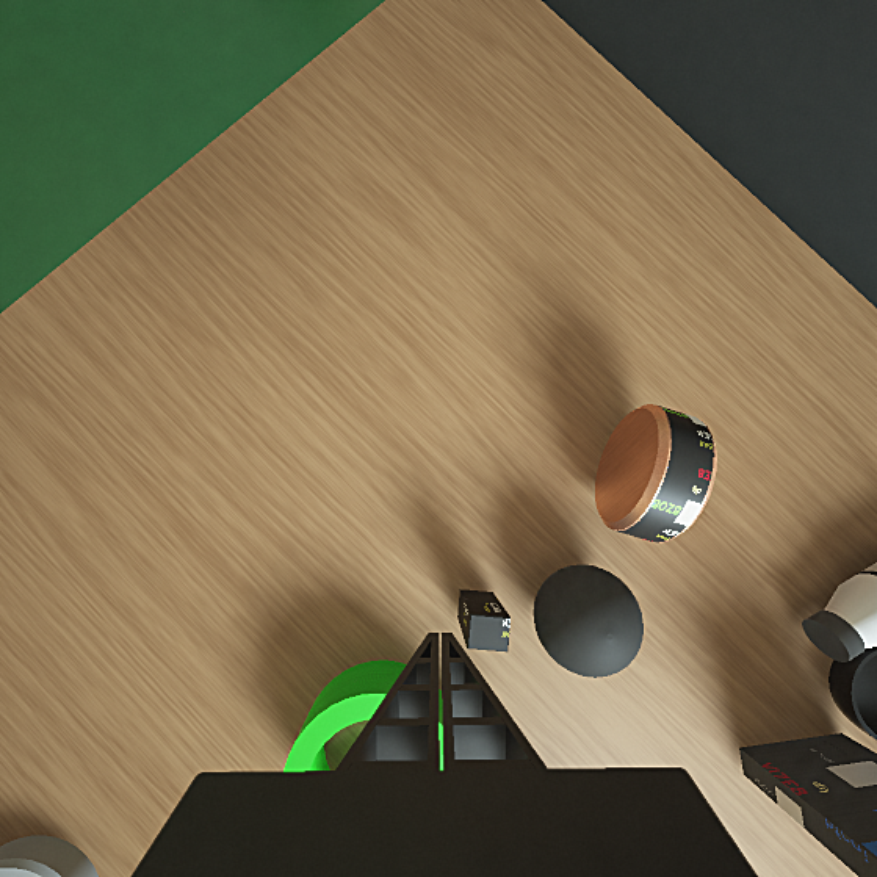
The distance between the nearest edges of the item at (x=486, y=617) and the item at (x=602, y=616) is 2.2 cm.
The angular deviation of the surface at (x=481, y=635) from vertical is 90 degrees.
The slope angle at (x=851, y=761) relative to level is 90 degrees.
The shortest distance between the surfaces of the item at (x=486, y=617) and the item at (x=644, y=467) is 8.5 cm.
